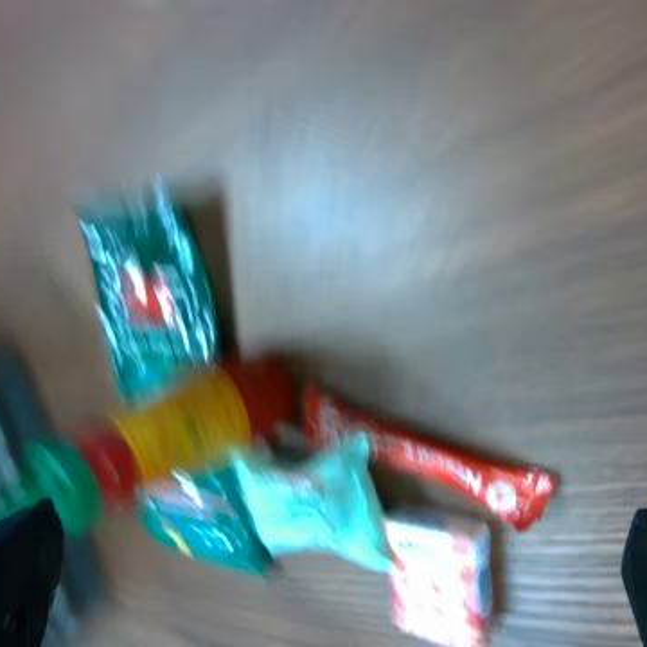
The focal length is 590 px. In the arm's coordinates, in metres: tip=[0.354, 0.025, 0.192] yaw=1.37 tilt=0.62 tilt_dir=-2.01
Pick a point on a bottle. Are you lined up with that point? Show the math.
Bottle: at (234, 401)
Where the gripper would land, going straight down: (610, 296)
Offset right in the image ~ -0.184 m
Offset up in the image ~ -0.081 m
Image right, in the arm's axes = (cos(yaw), sin(yaw)) = (cos(1.37), sin(1.37)) = (0.199, 0.980)
Image up, in the arm's axes = (-sin(yaw), cos(yaw)) = (-0.980, 0.199)
Move = offset right * image right + offset up * image up = -0.184 * (0.199, 0.980) + (-0.081) * (-0.980, 0.199) = (0.043, -0.196) m
Goal = tip + move = (0.354, 0.025) + (0.043, -0.196) = (0.397, -0.171) m
Length of the move = sqrt(0.043**2 + (-0.196)**2) = 0.201 m
Lined up (within 0.02 m)? 0.201 >= 0.02, so no
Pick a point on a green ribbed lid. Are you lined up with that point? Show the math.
Green ribbed lid: at (54, 478)
Where the gripper would land, going straight down: (610, 296)
Offset right in the image ~ -0.204 m
Offset up in the image ~ -0.090 m
Image right, in the arm's axes = (cos(yaw), sin(yaw)) = (cos(1.37), sin(1.37)) = (0.199, 0.980)
Image up, in the arm's axes = (-sin(yaw), cos(yaw)) = (-0.980, 0.199)
Move = offset right * image right + offset up * image up = -0.204 * (0.199, 0.980) + (-0.090) * (-0.980, 0.199) = (0.048, -0.218) m
Goal = tip + move = (0.354, 0.025) + (0.048, -0.218) = (0.402, -0.193) m
Length of the move = sqrt(0.048**2 + (-0.218)**2) = 0.223 m
Lined up (within 0.02 m)? 0.223 >= 0.02, so no
